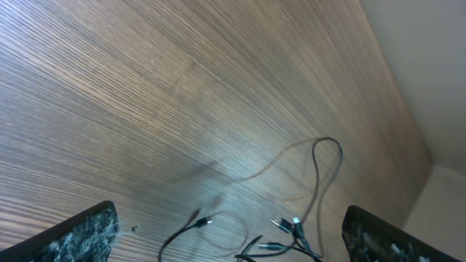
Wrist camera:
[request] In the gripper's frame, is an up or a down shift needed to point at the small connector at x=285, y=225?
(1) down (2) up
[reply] 1
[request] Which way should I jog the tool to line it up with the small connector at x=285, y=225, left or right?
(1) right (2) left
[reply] 1
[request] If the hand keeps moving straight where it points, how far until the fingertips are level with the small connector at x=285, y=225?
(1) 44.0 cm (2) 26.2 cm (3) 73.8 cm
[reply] 2
